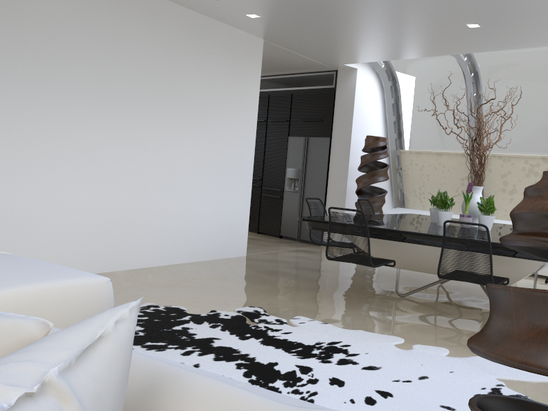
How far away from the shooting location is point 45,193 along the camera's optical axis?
223 inches

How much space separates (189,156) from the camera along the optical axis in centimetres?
720

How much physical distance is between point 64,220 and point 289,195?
5.37 m

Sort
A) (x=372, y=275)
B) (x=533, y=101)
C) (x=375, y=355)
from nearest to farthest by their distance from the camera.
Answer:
(x=375, y=355) < (x=372, y=275) < (x=533, y=101)

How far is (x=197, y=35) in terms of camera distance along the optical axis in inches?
280

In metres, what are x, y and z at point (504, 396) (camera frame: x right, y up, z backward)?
(0.71, -0.59, -1.86)

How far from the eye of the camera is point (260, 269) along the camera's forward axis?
7.25 metres

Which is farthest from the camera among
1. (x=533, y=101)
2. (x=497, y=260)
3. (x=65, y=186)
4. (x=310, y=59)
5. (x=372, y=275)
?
(x=310, y=59)

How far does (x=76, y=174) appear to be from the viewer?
5920 millimetres

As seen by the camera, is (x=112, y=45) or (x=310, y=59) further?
(x=310, y=59)

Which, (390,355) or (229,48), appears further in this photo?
(229,48)

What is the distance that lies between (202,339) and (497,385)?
189 centimetres

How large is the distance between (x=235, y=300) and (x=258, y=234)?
5.79m

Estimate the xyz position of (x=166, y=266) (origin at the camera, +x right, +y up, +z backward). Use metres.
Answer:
(-1.21, -0.69, -6.98)

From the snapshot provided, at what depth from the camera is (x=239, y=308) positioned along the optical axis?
5133 mm

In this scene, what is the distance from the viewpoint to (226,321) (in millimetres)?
4639

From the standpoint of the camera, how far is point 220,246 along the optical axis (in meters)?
7.86

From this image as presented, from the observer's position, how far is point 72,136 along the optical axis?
5839mm

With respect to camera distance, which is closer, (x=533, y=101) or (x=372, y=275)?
(x=372, y=275)

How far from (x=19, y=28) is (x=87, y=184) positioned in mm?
1530

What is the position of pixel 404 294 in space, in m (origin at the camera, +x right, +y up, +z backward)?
(1.34, -0.91, -6.21)

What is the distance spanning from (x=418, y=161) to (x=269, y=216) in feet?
9.24

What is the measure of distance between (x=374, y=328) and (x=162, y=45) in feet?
12.5
